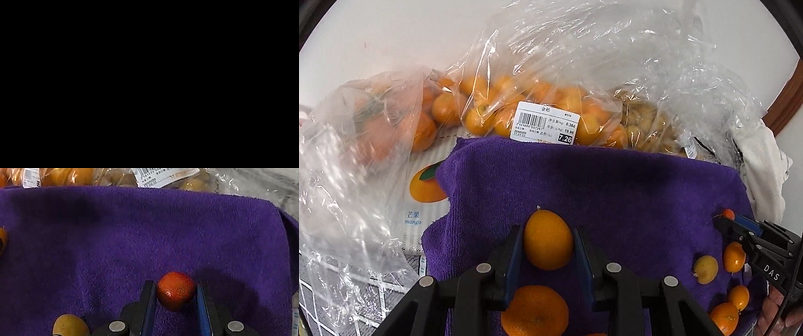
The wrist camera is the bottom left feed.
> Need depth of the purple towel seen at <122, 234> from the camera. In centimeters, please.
16.1 cm
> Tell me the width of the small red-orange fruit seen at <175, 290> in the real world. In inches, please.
0.9 in
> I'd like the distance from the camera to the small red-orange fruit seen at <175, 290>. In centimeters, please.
10.9 cm
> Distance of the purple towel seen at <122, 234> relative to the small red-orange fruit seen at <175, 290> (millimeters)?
74 mm
